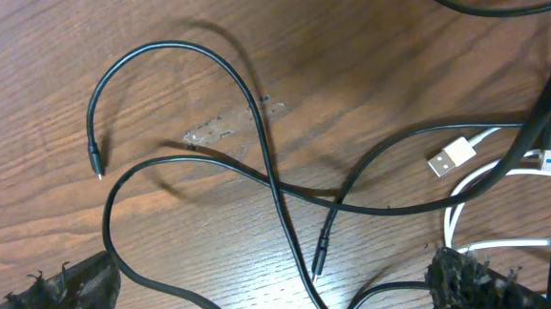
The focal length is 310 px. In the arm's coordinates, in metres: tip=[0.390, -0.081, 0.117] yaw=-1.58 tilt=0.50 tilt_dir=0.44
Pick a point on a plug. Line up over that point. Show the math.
Plug: at (456, 153)
Spot straight below the gripper: (310, 222)
Offset right in the image ≈ 0.091 m
Offset up in the image ≈ 0.048 m
Image right, in the arm's axes = (cos(yaw), sin(yaw)) = (cos(-1.58), sin(-1.58)) = (-0.009, -1.000)
Image up, in the arm's axes = (-sin(yaw), cos(yaw)) = (1.000, -0.009)
Move = offset right × image right + offset up × image up = 0.091 × (-0.009, -1.000) + 0.048 × (1.000, -0.009) = (0.047, -0.091) m
Goal = tip + move = (0.390, -0.081) + (0.047, -0.091) = (0.437, -0.172) m
Distance to move = √(0.047² + (-0.091)²) = 0.102 m
Already lined up (within 0.02 m)? 0.102 ≥ 0.02, so no
